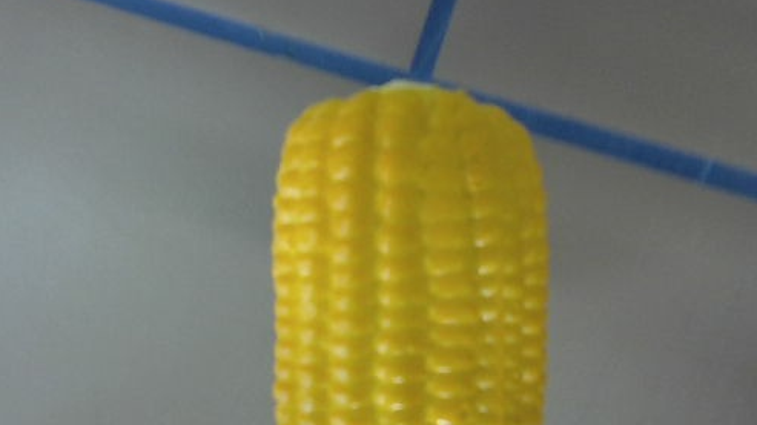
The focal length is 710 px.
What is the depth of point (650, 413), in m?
0.279
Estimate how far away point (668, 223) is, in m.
0.272
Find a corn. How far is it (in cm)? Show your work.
Pixel: (410, 253)
Edge pixels: (275, 365), (544, 365)
Size in the image = 544 - 275 = 269 px
Physical size ≈ 5.1 cm
Depth = focal length * physical size / size in the image = 710 * 5.1 / 269 = 13.5 cm
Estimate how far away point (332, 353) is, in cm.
12.9
